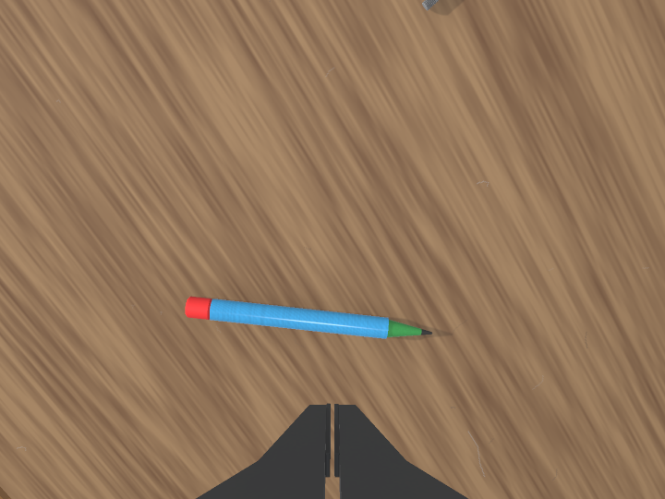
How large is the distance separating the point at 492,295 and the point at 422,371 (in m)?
0.051

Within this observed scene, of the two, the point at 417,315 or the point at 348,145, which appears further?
the point at 417,315

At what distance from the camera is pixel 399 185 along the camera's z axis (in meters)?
0.245

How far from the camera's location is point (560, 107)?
234mm

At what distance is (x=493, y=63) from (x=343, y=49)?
64 mm

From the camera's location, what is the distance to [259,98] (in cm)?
23.6

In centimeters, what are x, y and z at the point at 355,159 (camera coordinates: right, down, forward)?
(1.0, -4.0, 24.2)

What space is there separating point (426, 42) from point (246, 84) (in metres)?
0.078

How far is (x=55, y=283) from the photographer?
262mm

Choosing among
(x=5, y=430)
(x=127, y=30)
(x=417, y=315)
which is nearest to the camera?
(x=127, y=30)

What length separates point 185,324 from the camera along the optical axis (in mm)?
267

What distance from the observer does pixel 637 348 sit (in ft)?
0.869

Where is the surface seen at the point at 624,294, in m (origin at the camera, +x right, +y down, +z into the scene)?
(0.138, 0.021, 0.257)

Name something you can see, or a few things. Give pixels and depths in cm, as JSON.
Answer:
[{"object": "pen", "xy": [297, 318], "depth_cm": 25.4}]

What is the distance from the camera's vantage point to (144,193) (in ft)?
0.817

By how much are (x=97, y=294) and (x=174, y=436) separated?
8.5 cm

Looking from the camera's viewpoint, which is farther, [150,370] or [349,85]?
[150,370]

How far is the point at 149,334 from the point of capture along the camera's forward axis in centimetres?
26.9
